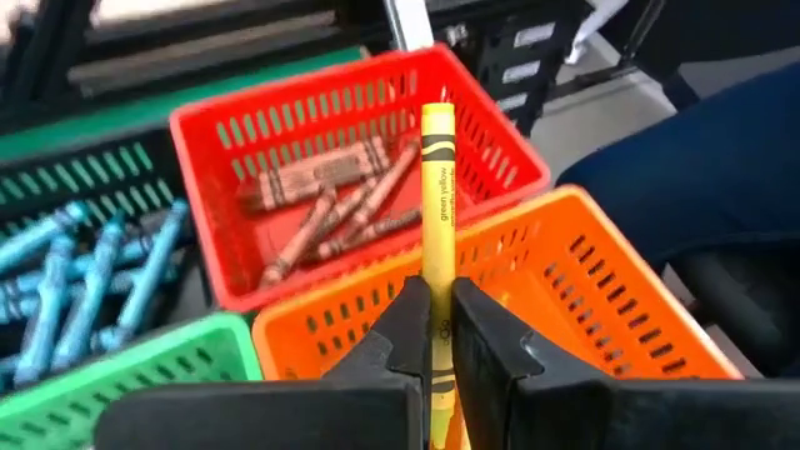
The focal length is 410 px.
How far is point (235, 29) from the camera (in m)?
0.299
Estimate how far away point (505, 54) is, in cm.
38.8
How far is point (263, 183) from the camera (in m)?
0.232
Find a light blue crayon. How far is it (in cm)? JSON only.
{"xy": [70, 350], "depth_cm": 17.4}
